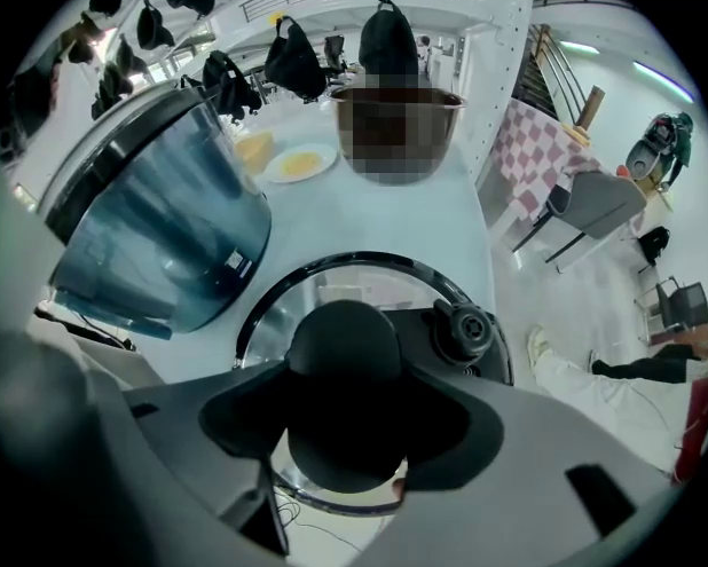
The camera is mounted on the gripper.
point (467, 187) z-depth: 254 millimetres
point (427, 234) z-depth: 219 millimetres
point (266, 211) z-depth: 216 millimetres
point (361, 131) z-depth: 190 millimetres
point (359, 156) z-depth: 236 millimetres
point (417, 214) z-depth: 234 millimetres
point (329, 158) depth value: 301 millimetres
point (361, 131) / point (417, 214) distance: 143 millimetres
